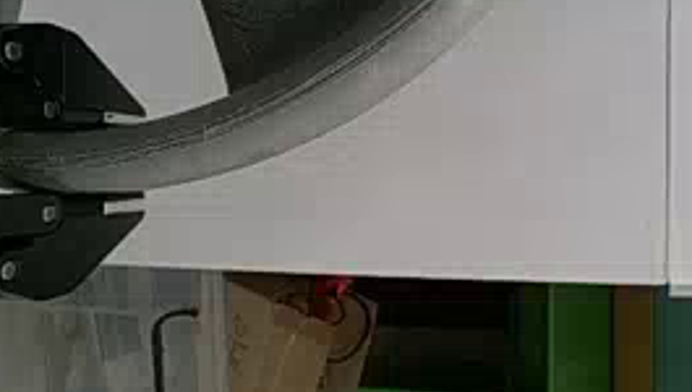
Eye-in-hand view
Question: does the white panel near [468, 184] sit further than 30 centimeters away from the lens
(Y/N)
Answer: Y

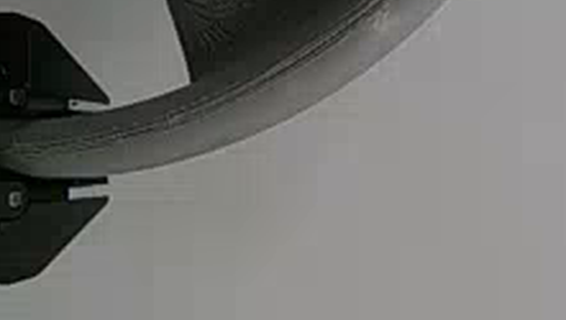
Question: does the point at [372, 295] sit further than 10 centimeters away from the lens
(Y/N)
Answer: Y

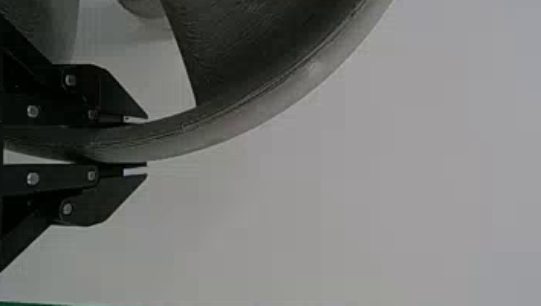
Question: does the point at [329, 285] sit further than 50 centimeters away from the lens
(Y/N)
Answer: N

